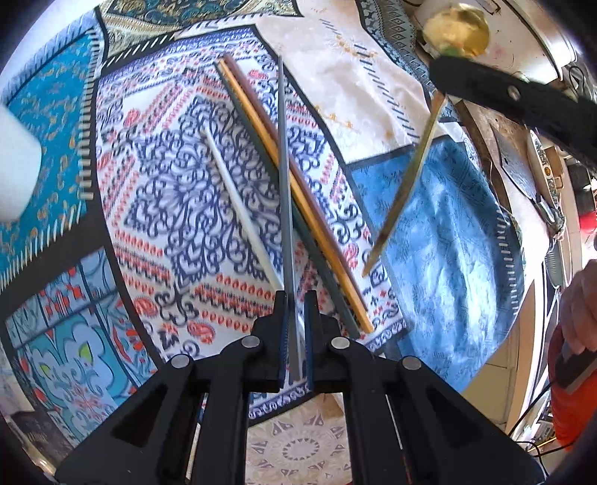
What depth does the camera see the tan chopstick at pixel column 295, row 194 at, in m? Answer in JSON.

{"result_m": 0.144}

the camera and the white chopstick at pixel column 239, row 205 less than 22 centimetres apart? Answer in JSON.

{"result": true}

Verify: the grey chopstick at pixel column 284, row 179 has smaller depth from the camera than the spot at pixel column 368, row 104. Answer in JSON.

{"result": true}

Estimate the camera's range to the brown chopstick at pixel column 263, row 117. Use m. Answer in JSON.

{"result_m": 0.145}

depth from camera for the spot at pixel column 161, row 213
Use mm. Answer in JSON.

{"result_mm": 124}

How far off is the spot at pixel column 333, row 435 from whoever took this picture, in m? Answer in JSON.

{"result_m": 0.134}

